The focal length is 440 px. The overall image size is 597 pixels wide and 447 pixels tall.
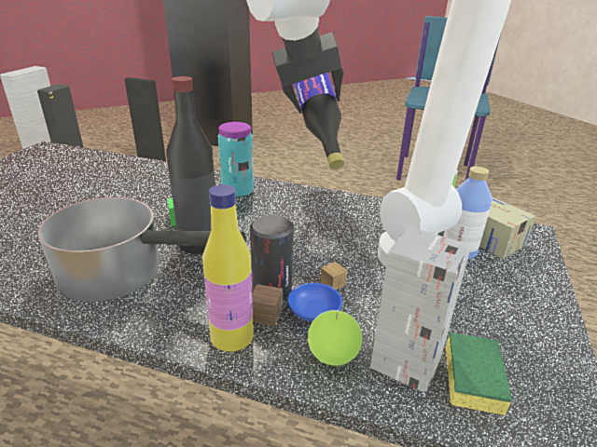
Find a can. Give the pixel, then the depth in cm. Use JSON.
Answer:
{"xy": [272, 252], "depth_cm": 64.5}

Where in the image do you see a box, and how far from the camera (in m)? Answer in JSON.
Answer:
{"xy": [417, 305], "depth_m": 0.501}

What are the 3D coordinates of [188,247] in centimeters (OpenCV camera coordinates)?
(-19.7, 4.3, 79.4)

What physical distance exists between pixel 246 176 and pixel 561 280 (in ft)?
2.088

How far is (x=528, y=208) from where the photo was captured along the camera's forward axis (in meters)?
2.356

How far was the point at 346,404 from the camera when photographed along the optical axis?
53.6cm

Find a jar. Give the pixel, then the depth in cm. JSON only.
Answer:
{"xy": [236, 157], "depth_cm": 93.9}

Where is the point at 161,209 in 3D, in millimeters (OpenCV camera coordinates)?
(-290, -31, 939)

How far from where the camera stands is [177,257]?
78.9cm

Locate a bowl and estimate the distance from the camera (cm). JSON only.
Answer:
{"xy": [313, 300], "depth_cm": 69.3}

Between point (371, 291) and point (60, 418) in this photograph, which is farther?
point (60, 418)

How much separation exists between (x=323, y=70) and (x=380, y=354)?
0.512 metres

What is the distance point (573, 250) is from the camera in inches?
79.36

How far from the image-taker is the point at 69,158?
1.156 m

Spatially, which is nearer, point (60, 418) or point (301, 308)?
point (301, 308)

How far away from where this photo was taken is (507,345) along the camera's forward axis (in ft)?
2.059

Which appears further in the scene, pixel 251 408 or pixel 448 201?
pixel 251 408

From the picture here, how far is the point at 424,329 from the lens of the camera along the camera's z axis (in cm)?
50.9

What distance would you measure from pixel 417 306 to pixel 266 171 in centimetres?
223.1

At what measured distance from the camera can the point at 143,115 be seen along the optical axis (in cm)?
255.3

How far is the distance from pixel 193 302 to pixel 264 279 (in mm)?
119
